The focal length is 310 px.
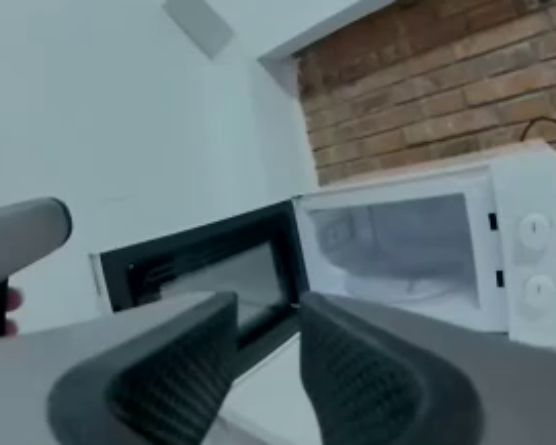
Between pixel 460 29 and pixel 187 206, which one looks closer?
pixel 460 29

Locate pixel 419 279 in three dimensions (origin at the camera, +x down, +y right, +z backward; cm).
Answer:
(11.7, 26.7, -57.8)

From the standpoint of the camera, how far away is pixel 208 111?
86.9 centimetres

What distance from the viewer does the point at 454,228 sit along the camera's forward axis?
0.64m

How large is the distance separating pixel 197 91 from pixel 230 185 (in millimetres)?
304

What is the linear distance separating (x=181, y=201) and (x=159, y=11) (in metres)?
0.58

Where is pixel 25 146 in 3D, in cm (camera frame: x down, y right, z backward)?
(-13.2, -53.1, -52.4)

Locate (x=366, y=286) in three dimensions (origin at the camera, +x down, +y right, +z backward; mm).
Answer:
(128, 172, -613)

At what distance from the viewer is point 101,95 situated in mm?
640

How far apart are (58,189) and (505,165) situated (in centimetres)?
78.1

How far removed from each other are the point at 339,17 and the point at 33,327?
98.5cm

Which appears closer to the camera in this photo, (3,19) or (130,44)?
(3,19)

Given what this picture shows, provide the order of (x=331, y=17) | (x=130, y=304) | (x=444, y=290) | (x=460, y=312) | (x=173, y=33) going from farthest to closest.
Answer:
(x=173, y=33) > (x=331, y=17) > (x=444, y=290) > (x=460, y=312) > (x=130, y=304)

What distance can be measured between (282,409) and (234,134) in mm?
690

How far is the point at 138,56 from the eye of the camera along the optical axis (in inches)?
27.75

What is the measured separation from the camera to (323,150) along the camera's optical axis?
0.92 meters

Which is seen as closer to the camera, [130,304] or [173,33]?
[130,304]

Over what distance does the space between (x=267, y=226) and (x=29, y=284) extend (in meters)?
0.50

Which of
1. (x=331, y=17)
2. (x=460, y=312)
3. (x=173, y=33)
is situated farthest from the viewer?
(x=173, y=33)

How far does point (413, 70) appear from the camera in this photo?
681 millimetres

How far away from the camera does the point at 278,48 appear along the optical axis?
76.9 cm

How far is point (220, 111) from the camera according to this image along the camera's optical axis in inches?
34.67

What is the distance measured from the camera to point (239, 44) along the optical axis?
2.559 feet
